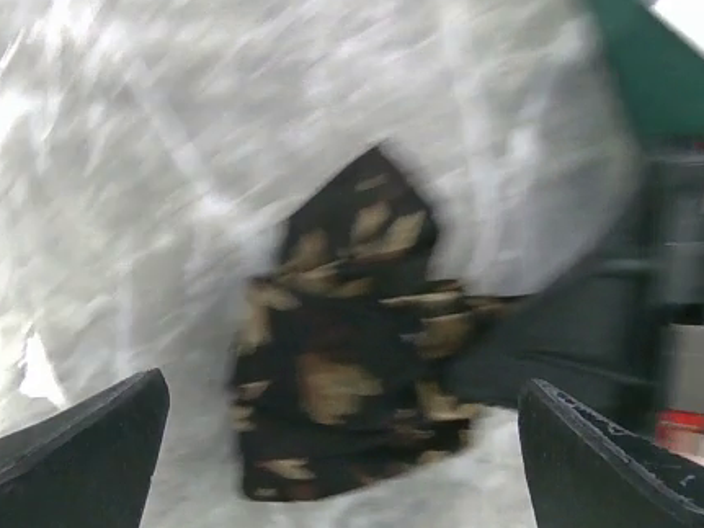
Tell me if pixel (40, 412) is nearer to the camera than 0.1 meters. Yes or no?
no
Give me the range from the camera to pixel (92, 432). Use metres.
About 0.110 meters.
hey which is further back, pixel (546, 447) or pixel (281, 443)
My answer is pixel (281, 443).
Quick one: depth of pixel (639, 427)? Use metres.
Approximately 0.210 meters.
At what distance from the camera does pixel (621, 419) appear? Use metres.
It's 0.217 meters away.
